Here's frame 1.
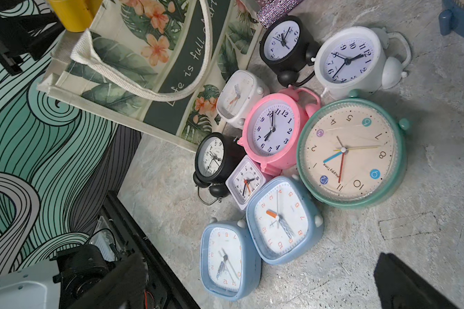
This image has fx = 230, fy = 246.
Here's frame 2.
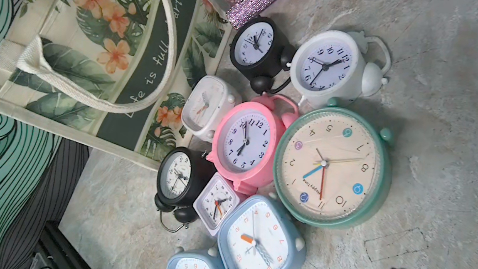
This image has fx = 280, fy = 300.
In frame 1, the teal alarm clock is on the right.
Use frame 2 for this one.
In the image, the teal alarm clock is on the right.
